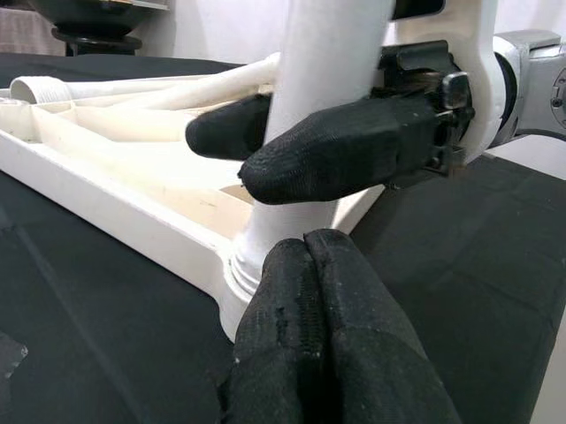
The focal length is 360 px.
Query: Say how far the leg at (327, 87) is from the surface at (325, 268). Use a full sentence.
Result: The estimated distance from the surface at (325, 268) to the leg at (327, 87) is 6.7 centimeters.
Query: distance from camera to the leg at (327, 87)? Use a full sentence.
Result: The leg at (327, 87) lies at roughly 11.7 centimeters from the camera.
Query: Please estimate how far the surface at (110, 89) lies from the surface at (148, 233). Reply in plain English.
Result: Straight-line distance, the surface at (110, 89) to the surface at (148, 233): 23.1 centimeters.
